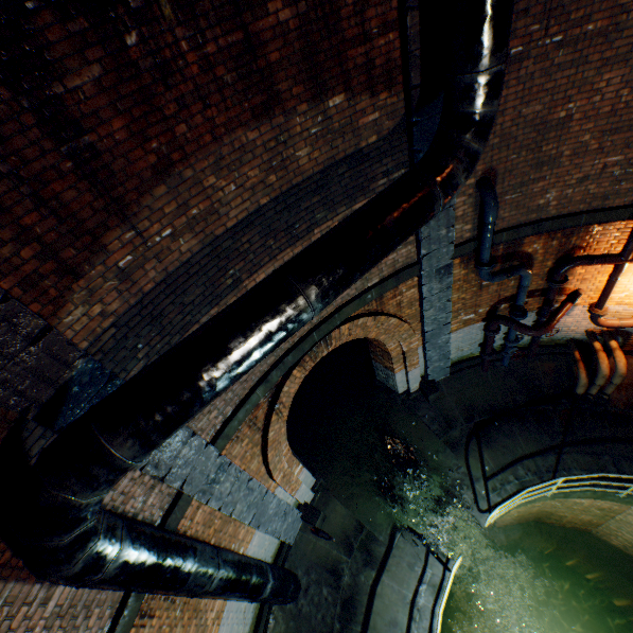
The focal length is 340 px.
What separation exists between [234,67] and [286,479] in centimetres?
706

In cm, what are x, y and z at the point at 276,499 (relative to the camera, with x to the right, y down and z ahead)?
(-81, 371, 686)

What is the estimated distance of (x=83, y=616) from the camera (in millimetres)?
3654

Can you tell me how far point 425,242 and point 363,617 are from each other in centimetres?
778

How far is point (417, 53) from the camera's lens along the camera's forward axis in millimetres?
3989

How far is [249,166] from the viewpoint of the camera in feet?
13.1

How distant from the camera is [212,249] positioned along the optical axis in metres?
4.16

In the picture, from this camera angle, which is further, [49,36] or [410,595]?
[410,595]

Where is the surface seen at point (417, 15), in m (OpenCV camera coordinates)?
(1.12, -3.33, 3.74)

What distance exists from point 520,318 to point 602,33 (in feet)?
16.9

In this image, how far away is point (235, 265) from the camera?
14.7ft

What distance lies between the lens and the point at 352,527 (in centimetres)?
810

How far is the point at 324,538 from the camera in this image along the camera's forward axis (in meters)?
7.90

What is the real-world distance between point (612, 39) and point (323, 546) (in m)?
10.4

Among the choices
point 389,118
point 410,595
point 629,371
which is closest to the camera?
point 389,118

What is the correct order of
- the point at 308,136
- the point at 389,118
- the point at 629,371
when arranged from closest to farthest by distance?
1. the point at 308,136
2. the point at 389,118
3. the point at 629,371

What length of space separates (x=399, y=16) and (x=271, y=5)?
1518 mm

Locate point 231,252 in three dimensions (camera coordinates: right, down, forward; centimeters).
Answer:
(-108, -81, 435)

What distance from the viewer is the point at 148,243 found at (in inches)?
141

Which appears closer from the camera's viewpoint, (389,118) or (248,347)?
(248,347)

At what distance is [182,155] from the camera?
11.5 ft

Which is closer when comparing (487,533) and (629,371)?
(629,371)

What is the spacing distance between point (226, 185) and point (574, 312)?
850 cm
